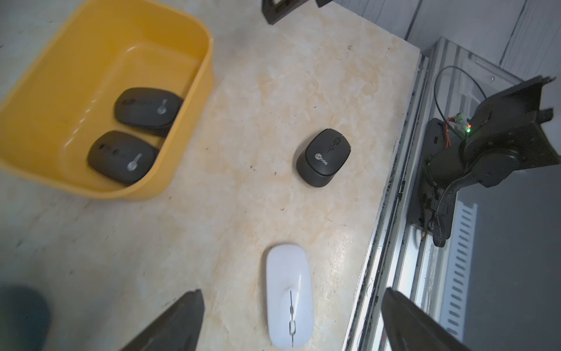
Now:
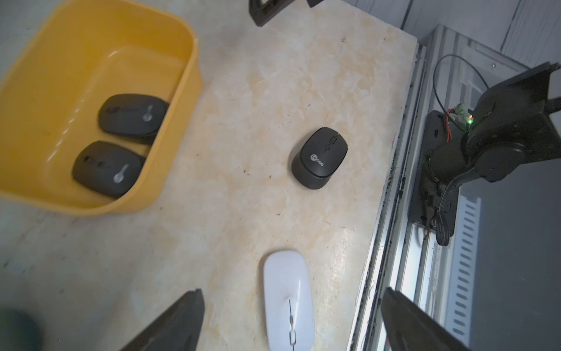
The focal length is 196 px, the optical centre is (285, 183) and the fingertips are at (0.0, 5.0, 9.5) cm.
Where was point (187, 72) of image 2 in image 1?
[202, 69]
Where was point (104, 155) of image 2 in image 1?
[119, 144]
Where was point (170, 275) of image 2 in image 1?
[176, 262]
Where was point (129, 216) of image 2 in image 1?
[139, 204]
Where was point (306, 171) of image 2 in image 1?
[310, 169]
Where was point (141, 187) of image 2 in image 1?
[154, 176]
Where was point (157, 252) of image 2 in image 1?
[164, 240]
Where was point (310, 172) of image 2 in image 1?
[315, 170]
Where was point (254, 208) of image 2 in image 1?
[259, 202]
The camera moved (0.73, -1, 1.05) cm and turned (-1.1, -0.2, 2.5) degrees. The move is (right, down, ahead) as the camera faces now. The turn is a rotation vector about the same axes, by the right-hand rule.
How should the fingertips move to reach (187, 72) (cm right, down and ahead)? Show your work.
In image 1: (202, 69)
Lens distortion: small
Corrected for the turn = (202, 69) rotated by (1.1, 0.2, -2.5) degrees = (197, 68)
Shift in x = 197 - 187 = 10 px
Pixels from centre = 197 - 285 = -88 px
Depth = (focal length · move right - pixels from centre · move ahead) / shift = (196 · 0.73 - (-88) · 1.05) / 10 = (143.08 - (-92.4)) / 10 = 235.48 / 10 = 23.5 cm
Right of the camera ≈ -11.8 cm
Down from the camera ≈ -12.5 cm
Offset = (right, down, depth) - fingertips = (-11.8, -12.5, 23.5) - (0.0, 5.0, 9.5) = (-11.8, -17.5, 14.0) cm
Between the fingers? no
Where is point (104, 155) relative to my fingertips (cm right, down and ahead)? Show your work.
In image 1: (119, 144)
Lens distortion: small
Corrected for the turn = (119, 144) rotated by (1.1, 0.2, -2.5) degrees = (118, 147)
Shift in x = 118 - 104 = 14 px
Pixels from centre = 118 - 285 = -167 px
Depth = (focal length · move right - pixels from centre · move ahead) / shift = (196 · 0.73 - (-167) · 1.05) / 14 = (143.08 - (-175.35)) / 14 = 318.43 / 14 = 22.7 cm
Right of the camera = (x - centre x) · depth / focal length = (104 - 285) · 22.7 / 196 = -21.0 cm
Down from the camera = (y - centre y) · depth / focal length = (155 - 183) · 22.7 / 196 = -3.2 cm
Offset = (right, down, depth) - fingertips = (-21.0, -3.2, 22.7) - (0.0, 5.0, 9.5) = (-21.0, -8.2, 13.2) cm
Between the fingers? no
